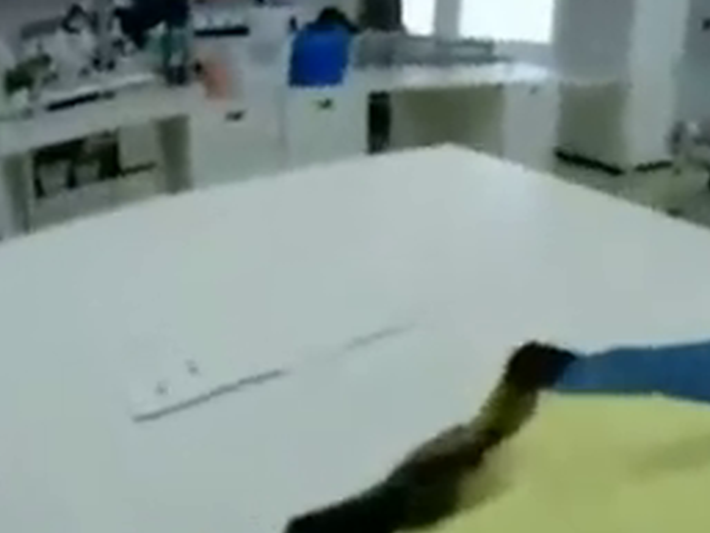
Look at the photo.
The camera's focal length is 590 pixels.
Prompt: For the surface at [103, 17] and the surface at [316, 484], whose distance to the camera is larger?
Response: The surface at [103, 17].

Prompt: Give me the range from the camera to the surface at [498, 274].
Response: About 60.8 cm.

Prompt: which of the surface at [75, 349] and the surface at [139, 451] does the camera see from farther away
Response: The surface at [75, 349].

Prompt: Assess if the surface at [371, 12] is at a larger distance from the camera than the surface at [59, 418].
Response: Yes.

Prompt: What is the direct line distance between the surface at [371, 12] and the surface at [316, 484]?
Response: About 406.6 cm.

